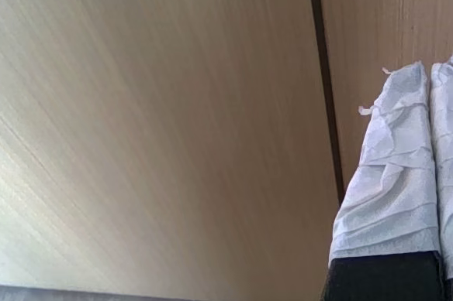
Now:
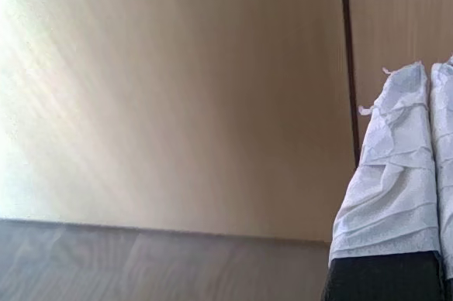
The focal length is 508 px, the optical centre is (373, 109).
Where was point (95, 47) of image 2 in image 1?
[34, 123]
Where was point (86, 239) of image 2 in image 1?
out of view
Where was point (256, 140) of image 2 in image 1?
[229, 216]
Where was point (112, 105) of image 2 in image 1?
[63, 180]
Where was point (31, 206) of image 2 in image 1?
out of view
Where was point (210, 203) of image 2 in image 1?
[184, 274]
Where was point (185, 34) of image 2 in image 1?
[137, 112]
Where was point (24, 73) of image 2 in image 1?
out of view
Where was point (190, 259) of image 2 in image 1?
out of view
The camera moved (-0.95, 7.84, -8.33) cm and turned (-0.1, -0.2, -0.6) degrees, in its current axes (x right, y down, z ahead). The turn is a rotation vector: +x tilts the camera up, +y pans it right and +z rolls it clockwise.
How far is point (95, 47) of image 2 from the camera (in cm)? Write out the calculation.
In image 1: (34, 123)
Lens distortion: small
With the camera's turn undone = (34, 123) rotated by (0.1, 0.2, 0.6) degrees = (36, 119)
Disparity in y = 119 − 47 = 72 px
Pixels from centre = 119 − 109 = 10 px
Depth = (focal length × move down − pixels from centre × move ahead) / disparity = (508 × 7.84 − 10 × (-8.33)) / 72 = (3982.72 − (-83.3)) / 72 = 4066.02 / 72 = 56.5 cm
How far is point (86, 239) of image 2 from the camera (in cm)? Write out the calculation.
In image 1: out of view, so can't triangulate
Depth ≈ 90.3 cm
